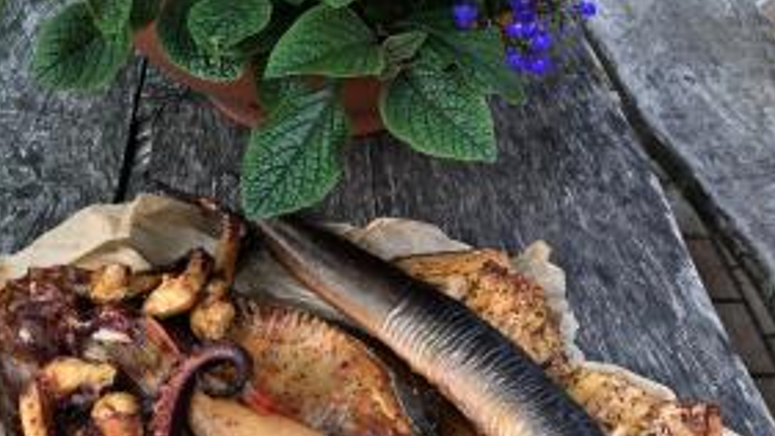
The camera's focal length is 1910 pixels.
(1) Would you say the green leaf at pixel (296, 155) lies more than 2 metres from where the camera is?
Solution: Nope.
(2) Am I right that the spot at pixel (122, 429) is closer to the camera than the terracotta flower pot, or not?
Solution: Yep.
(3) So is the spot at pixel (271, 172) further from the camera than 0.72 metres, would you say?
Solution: Yep.
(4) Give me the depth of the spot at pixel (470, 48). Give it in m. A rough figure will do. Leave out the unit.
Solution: 1.3
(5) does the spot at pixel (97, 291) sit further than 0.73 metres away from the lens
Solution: Yep.
